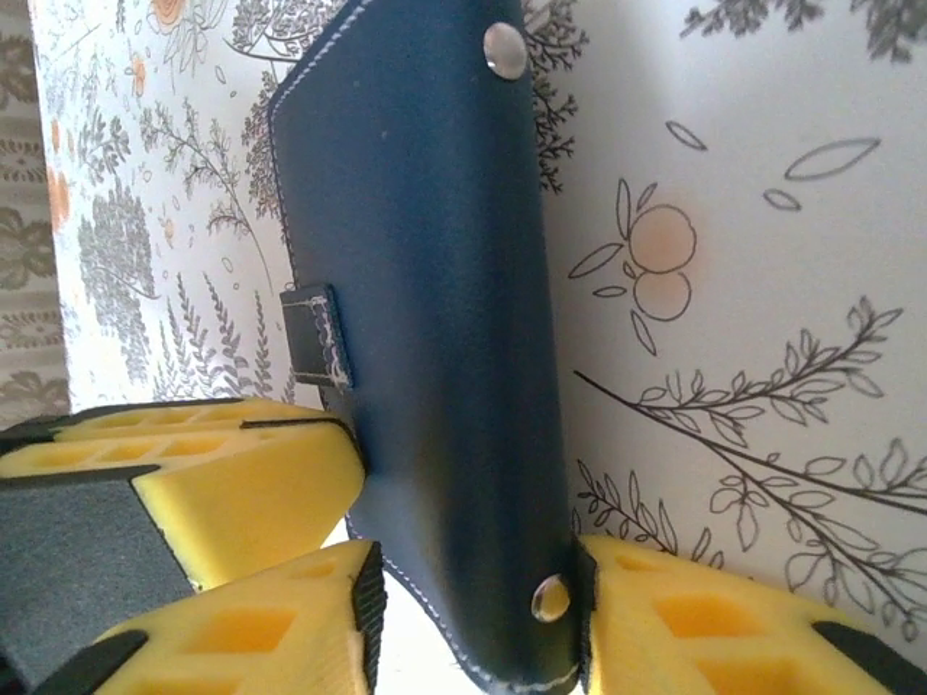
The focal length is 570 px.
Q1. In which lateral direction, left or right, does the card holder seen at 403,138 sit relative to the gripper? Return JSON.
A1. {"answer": "left"}

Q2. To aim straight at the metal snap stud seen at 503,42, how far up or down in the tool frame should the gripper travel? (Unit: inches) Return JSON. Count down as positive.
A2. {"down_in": -3.0}

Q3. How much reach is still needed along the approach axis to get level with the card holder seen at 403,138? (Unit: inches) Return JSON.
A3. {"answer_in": 0.6}

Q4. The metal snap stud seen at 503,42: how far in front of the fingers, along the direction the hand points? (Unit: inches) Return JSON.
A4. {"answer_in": 0.4}

